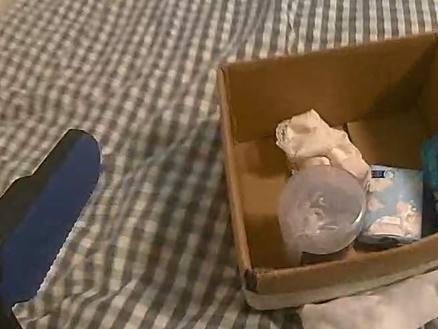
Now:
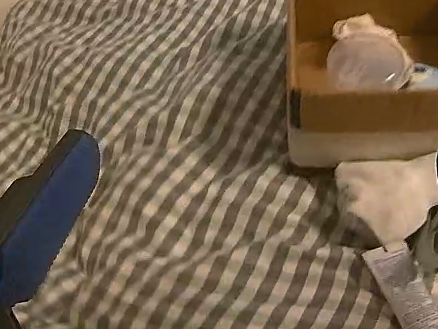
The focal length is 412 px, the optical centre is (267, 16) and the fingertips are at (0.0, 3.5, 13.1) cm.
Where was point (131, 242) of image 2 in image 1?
out of view
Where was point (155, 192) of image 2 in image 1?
out of view
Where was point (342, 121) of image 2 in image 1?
[302, 283]
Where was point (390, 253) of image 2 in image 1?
out of view
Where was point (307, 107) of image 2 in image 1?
[263, 284]
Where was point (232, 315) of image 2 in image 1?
out of view
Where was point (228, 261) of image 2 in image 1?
out of view
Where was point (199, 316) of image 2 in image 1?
out of view
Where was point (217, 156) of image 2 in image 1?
[167, 299]
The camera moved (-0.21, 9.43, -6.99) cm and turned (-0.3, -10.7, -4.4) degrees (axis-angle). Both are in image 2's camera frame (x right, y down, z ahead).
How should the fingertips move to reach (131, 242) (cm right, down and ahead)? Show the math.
Match in image 1: out of view, so can't triangulate
Depth by eye ~ 27.0 cm
Right of the camera ~ -10.4 cm
Down from the camera ~ 17.3 cm
From the fingertips = (right, down, depth) - fingertips = (-10.4, 17.3, 27.0) - (0.0, 3.5, 13.1) = (-10.4, 13.8, 13.9) cm
Would closing now pinch that exact spot? no
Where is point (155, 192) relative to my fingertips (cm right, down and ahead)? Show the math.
Match in image 1: out of view, so can't triangulate
Depth by eye ~ 30.1 cm
Right of the camera ~ -9.1 cm
Down from the camera ~ 14.1 cm
From the fingertips = (right, down, depth) - fingertips = (-9.1, 14.1, 30.1) - (0.0, 3.5, 13.1) = (-9.1, 10.6, 17.0) cm
Would closing now pinch that exact spot? no
